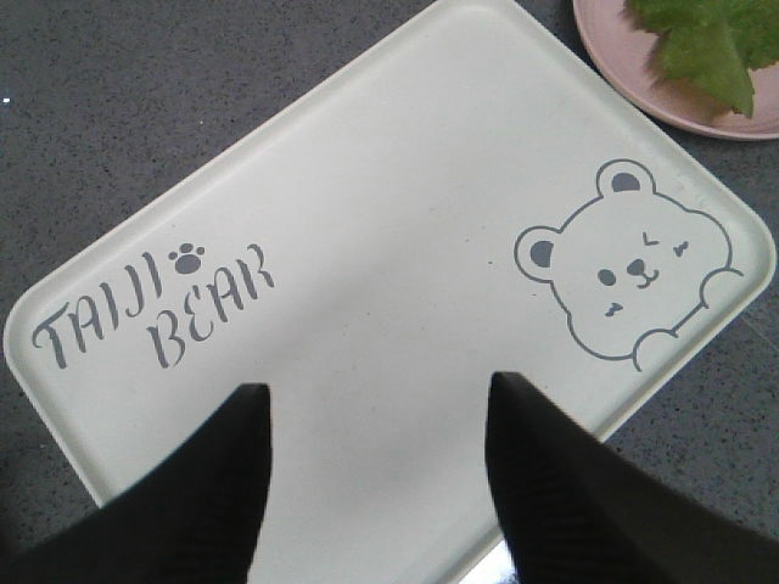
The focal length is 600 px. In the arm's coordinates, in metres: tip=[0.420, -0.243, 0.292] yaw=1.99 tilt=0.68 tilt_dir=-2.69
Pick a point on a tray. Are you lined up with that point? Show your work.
Tray: pixel (460, 212)
Spot straight below the gripper: (375, 441)
Gap right in the picture ≈ 0.051 m
Gap up in the picture ≈ 0.134 m
Picture right, in the arm's axes = (cos(yaw), sin(yaw)) = (cos(1.99), sin(1.99)) = (-0.407, 0.913)
Picture up, in the arm's axes = (-sin(yaw), cos(yaw)) = (-0.913, -0.407)
Move = gap right * picture right + gap up * picture up = 0.051 * (-0.407, 0.913) + 0.134 * (-0.913, -0.407) = (-0.143, -0.008) m
Goal = tip + move = (0.420, -0.243) + (-0.143, -0.008) = (0.277, -0.251) m
Distance to move = sqrt((-0.143)^2 + (-0.008)^2) = 0.143 m
Lined up (within 0.02 m)? 0.143 >= 0.02, so no
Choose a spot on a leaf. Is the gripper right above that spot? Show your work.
Leaf: pixel (715, 39)
Spot straight below the gripper: (375, 441)
Gap right in the picture ≈ 0.209 m
Gap up in the picture ≈ 0.241 m
Picture right, in the arm's axes = (cos(yaw), sin(yaw)) = (cos(1.99), sin(1.99)) = (-0.407, 0.913)
Picture up, in the arm's axes = (-sin(yaw), cos(yaw)) = (-0.913, -0.407)
Move = gap right * picture right + gap up * picture up = 0.209 * (-0.407, 0.913) + 0.241 * (-0.913, -0.407) = (-0.305, 0.093) m
Goal = tip + move = (0.420, -0.243) + (-0.305, 0.093) = (0.115, -0.150) m
Distance to move = sqrt((-0.305)^2 + 0.093^2) = 0.319 m
Lined up (within 0.02 m)? 0.319 >= 0.02, so no
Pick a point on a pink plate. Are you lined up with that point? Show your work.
Pink plate: pixel (617, 45)
Spot straight below the gripper: (375, 441)
Gap right in the picture ≈ 0.155 m
Gap up in the picture ≈ 0.247 m
Picture right, in the arm's axes = (cos(yaw), sin(yaw)) = (cos(1.99), sin(1.99)) = (-0.407, 0.913)
Picture up, in the arm's axes = (-sin(yaw), cos(yaw)) = (-0.913, -0.407)
Move = gap right * picture right + gap up * picture up = 0.155 * (-0.407, 0.913) + 0.247 * (-0.913, -0.407) = (-0.289, 0.041) m
Goal = tip + move = (0.420, -0.243) + (-0.289, 0.041) = (0.131, -0.202) m
Distance to move = sqrt((-0.289)^2 + 0.041^2) = 0.292 m
Lined up (within 0.02 m)? 0.292 >= 0.02, so no
